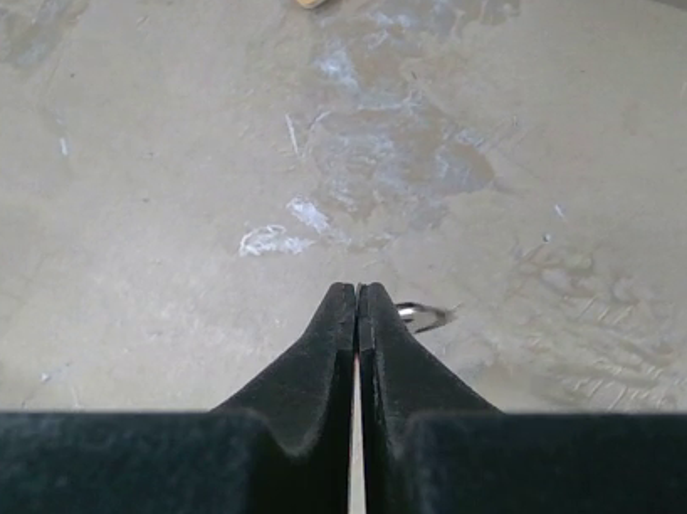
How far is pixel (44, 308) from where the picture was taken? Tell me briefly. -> 30.7 centimeters, roughly.
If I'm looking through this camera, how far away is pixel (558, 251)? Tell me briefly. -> Looks like 27.4 centimeters.
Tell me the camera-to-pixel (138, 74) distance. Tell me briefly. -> Somewhere near 32.3 centimeters.
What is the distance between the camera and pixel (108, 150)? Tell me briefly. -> Estimated at 31.7 centimeters.
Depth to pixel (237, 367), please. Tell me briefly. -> Close to 28.7 centimeters.
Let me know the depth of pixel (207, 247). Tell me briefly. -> That's 30.0 centimeters.
